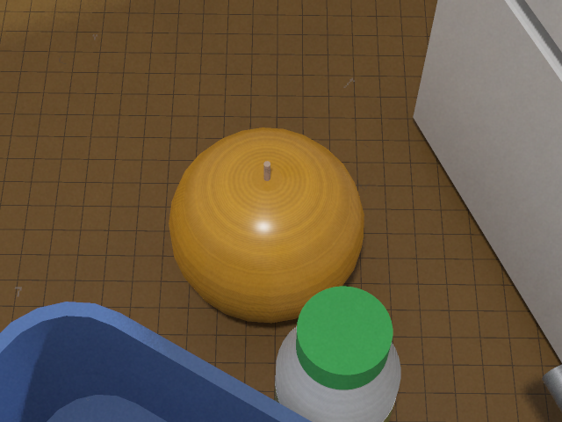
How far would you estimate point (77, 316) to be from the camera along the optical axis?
1.213 feet

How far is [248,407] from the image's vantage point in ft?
1.176

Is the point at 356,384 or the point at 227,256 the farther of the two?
the point at 227,256

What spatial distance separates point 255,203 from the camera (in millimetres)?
403

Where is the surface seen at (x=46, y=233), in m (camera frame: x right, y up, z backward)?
(-0.103, -0.010, -0.477)

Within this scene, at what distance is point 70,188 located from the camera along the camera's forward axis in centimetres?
48.8

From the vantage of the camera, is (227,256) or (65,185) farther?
(65,185)

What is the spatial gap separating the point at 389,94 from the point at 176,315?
150 mm

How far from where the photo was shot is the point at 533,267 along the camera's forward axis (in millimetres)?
435

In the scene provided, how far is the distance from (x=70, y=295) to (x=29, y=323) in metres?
0.094

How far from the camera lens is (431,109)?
477 mm

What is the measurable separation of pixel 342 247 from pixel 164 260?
0.094 metres

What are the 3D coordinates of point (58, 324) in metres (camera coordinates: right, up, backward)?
(-0.077, -0.039, -0.374)

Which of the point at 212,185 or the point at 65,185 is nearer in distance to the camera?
the point at 212,185

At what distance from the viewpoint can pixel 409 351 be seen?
17.78 inches

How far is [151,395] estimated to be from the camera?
0.413 meters

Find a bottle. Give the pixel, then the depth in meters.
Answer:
(340, 360), 0.332 meters

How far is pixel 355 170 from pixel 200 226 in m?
0.110
